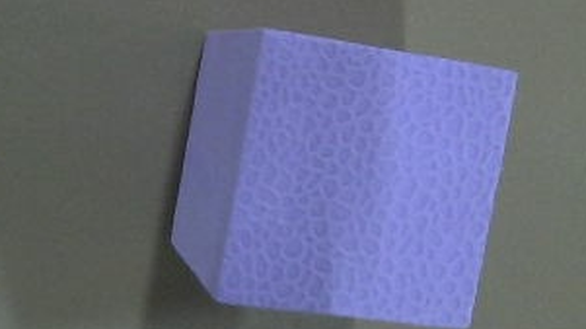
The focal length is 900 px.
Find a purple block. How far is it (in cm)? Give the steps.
Pixel: (341, 164)
Opposite edges: (318, 312), (363, 45)
Span in the image = sqrt((363 - 318)**2 + (312 - 45)**2) = 271 px
Real span ~ 5.9 cm
Distance from the camera = focal length * real span / span in the image = 900 * 5.9 / 271 = 19.6 cm
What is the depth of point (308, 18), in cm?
25.5
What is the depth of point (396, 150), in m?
0.198
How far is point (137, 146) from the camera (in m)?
0.250
